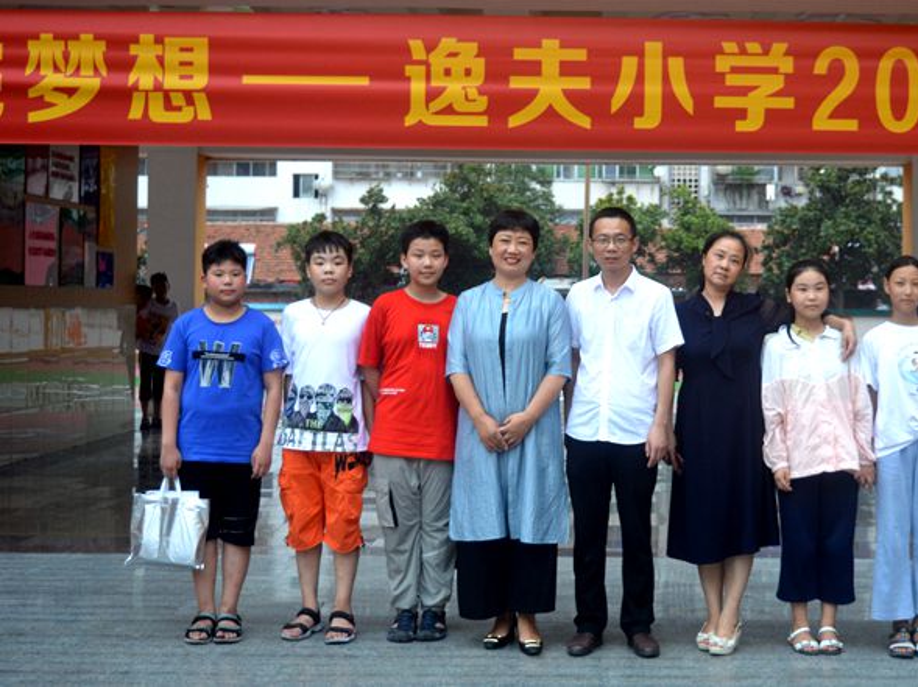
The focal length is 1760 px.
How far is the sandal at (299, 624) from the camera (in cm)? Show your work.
Opposite edges: (318, 609), (288, 641)
Actual size ≈ 17.0 cm
Size in pixels = √((318 - 288)² + (641 - 609)²) = 44 px
Depth = focal length · actual size / size in pixels = 1760 · 17.0 / 44 = 680.0 cm
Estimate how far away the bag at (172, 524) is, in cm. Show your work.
Opposite edges: (167, 479), (167, 565)
Actual size ≈ 32.7 cm
Size in pixels = 565 - 479 = 86 px
Depth = focal length · actual size / size in pixels = 1760 · 32.7 / 86 = 669.2 cm
